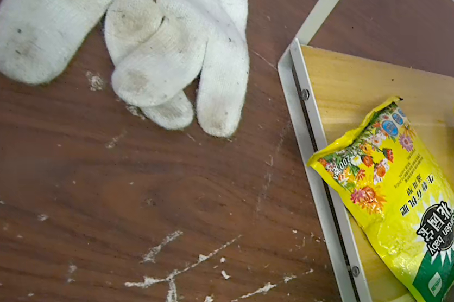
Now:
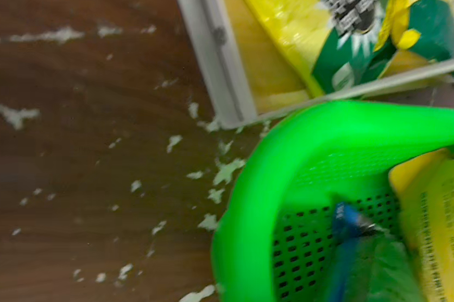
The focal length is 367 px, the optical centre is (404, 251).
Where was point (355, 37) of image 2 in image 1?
[442, 252]
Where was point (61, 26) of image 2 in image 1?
[266, 283]
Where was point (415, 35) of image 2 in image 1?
out of view
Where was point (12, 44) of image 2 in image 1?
[242, 300]
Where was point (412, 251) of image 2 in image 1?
out of view
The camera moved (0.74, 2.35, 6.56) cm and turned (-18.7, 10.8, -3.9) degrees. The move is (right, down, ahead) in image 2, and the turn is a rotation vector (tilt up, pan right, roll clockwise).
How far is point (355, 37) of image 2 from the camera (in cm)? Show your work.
Match in image 1: (442, 252)
Lens distortion: small, but non-square pixels can throw off triangulation
Depth by eye ≈ 21.2 cm
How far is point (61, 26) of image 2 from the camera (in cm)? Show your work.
Match in image 1: (266, 283)
Lens distortion: small, but non-square pixels can throw off triangulation
Depth by eye ≈ 15.4 cm
